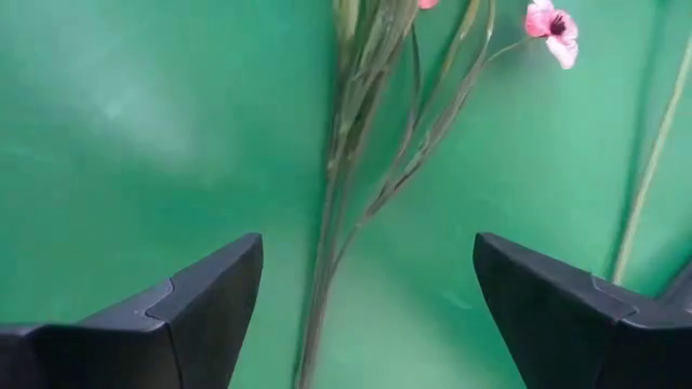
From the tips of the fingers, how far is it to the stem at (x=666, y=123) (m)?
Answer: Around 0.239 meters, I'd say.
